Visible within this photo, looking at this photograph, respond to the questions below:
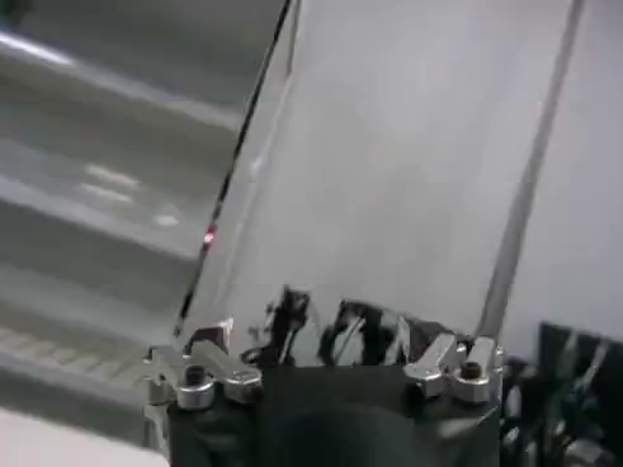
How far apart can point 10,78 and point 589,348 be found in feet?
6.751

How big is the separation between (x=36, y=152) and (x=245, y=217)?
705 millimetres

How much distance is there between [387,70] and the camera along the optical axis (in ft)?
5.533

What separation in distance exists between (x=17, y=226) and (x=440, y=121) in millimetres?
1562

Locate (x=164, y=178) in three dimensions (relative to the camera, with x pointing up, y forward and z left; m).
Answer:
(0.182, 1.388, 0.486)

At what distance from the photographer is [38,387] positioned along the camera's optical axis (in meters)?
1.252

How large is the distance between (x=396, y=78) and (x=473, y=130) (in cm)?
37.9

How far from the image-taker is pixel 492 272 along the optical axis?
1701 millimetres

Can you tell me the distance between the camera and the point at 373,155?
164.4 centimetres

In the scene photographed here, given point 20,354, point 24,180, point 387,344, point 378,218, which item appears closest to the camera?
point 20,354

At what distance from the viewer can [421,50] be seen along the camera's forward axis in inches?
67.57

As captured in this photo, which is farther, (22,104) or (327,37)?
(327,37)

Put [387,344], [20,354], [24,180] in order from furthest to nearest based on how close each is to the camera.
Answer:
[24,180], [387,344], [20,354]

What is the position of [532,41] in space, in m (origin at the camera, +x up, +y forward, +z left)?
(0.802, 1.759, -0.923)

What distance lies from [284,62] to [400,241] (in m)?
0.780

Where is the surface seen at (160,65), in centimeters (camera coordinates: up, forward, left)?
(57.5, 144.1, 51.7)

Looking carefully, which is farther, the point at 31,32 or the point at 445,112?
the point at 445,112

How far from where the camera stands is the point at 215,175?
140.4 centimetres

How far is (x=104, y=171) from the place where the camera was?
4.494 ft

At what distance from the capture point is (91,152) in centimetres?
137.1

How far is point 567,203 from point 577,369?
68.3 centimetres

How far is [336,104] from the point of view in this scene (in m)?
1.632

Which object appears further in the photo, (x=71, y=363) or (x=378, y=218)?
(x=378, y=218)
